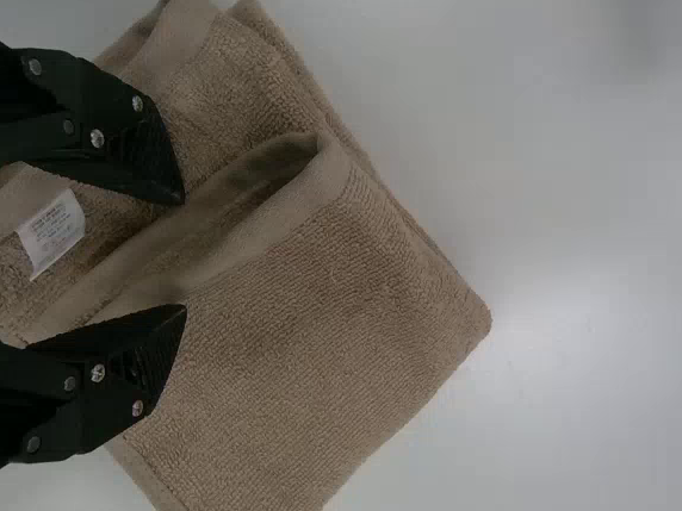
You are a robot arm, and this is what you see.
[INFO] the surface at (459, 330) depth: 0.263m
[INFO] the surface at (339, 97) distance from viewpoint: 0.248m
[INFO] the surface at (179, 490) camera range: 0.239m
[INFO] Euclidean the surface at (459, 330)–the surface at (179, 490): 0.170m
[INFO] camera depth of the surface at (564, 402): 0.331m
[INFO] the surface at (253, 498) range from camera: 0.247m
